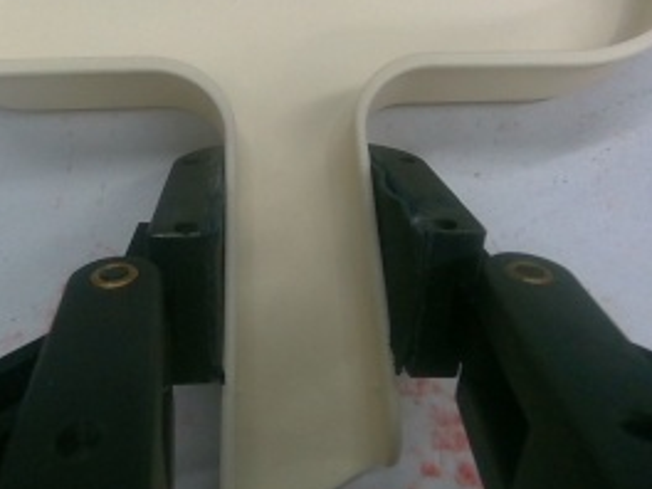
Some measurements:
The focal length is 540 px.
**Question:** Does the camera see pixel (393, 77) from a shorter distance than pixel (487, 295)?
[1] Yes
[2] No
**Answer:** 2

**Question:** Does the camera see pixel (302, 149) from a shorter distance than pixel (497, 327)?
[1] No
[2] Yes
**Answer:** 1

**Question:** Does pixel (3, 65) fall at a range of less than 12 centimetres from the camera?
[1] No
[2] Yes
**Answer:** 2

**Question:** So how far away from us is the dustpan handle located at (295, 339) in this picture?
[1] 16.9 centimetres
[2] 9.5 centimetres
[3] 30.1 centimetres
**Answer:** 2

